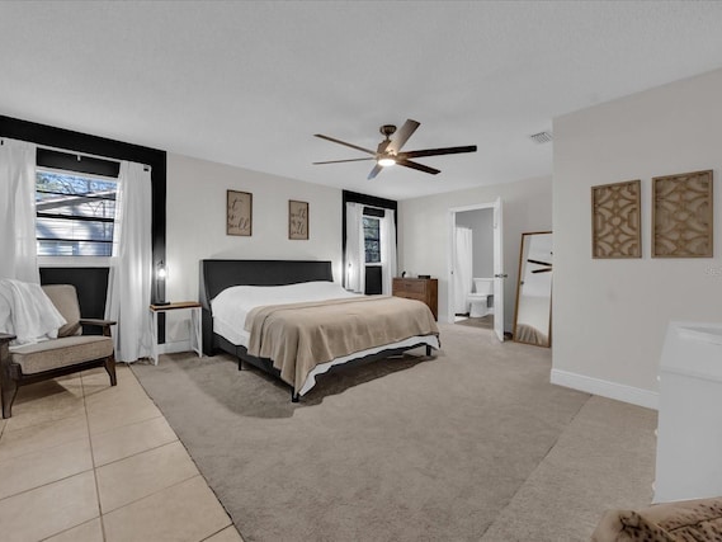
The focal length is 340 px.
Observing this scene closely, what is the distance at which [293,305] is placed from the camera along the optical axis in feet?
12.2

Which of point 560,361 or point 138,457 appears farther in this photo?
point 560,361

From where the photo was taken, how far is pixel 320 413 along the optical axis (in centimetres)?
266

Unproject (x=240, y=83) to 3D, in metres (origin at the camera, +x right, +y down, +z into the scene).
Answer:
(-0.98, -1.52, 2.67)

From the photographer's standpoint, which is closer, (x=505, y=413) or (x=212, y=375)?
(x=505, y=413)

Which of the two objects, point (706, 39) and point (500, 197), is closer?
point (706, 39)

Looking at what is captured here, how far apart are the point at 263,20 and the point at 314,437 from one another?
8.79 feet

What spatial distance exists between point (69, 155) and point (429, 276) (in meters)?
5.93

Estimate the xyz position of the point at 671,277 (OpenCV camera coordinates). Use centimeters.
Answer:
(247, 5, 279)

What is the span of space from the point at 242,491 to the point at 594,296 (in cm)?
323

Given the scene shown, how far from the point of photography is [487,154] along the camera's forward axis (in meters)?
4.44

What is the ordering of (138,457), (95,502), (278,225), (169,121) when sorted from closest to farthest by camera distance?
(95,502)
(138,457)
(169,121)
(278,225)

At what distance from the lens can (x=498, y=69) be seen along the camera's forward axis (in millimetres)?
2543

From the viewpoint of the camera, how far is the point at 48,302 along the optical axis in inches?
120

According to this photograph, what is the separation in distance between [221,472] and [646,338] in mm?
3370

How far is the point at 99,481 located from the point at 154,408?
953 millimetres

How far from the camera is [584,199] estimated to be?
10.5 feet

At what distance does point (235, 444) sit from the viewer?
216 cm

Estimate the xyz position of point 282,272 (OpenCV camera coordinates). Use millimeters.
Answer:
(-1262, 20, 5288)

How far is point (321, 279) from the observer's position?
19.2 feet

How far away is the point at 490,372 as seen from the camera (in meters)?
3.73

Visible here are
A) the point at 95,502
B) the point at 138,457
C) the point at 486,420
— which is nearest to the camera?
the point at 95,502

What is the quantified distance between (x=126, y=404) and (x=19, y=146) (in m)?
2.81
